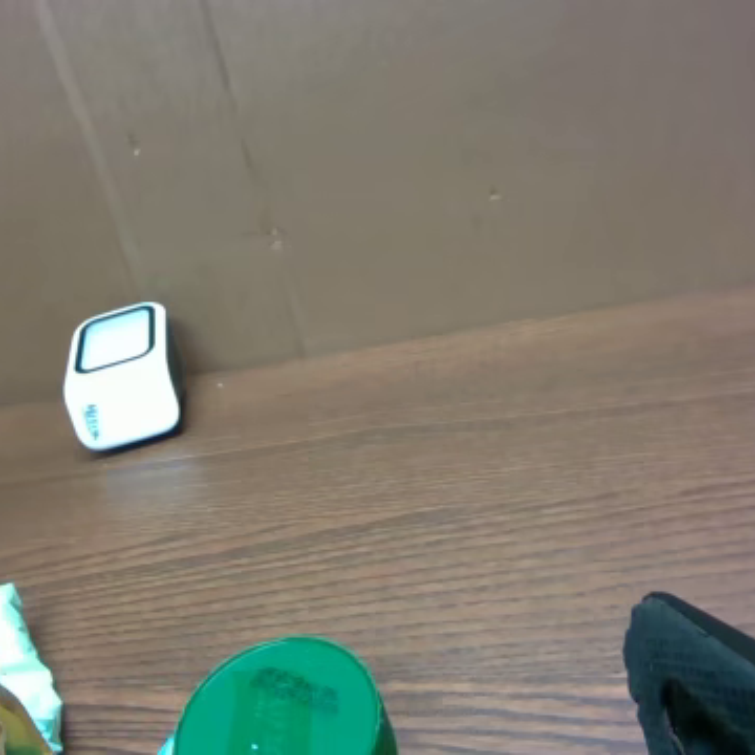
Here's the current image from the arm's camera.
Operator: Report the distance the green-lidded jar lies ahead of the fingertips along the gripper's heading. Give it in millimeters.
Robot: Roughly 77mm
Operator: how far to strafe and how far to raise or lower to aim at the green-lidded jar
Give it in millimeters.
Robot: 5mm to the left and 108mm down
